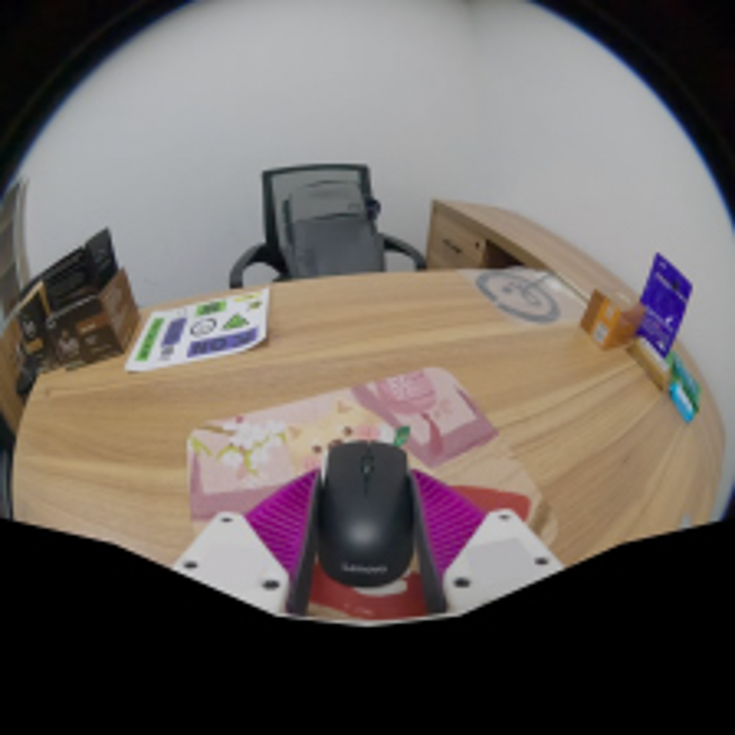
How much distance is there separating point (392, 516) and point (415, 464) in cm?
8.1

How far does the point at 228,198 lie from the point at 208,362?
4.179ft

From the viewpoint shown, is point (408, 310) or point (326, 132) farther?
point (326, 132)

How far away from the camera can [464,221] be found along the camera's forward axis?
913 millimetres

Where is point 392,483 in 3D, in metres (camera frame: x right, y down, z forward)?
(0.013, 0.064, 0.147)

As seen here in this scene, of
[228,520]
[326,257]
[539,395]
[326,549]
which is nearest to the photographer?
[228,520]

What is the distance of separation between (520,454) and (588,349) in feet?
0.847

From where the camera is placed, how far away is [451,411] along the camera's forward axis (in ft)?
0.805

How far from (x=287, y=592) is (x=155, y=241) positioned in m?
1.684

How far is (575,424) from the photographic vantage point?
0.238m

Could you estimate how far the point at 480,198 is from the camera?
54.29 inches

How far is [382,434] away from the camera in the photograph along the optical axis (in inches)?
8.86

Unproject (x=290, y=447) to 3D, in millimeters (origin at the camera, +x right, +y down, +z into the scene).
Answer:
(-60, 63, 211)

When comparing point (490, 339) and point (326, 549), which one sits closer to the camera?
point (326, 549)

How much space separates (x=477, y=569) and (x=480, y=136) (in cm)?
180.3

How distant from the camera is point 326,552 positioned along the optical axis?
0.129 m

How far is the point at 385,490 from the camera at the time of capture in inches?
5.59

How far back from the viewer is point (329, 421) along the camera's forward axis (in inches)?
9.13

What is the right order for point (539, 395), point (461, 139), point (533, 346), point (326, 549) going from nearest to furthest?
1. point (326, 549)
2. point (539, 395)
3. point (533, 346)
4. point (461, 139)

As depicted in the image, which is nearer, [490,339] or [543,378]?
[543,378]

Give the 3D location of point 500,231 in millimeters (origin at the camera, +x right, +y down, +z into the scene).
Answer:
(419, -428, 768)

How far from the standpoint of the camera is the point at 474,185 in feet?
4.328

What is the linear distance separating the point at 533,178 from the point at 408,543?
1.502m
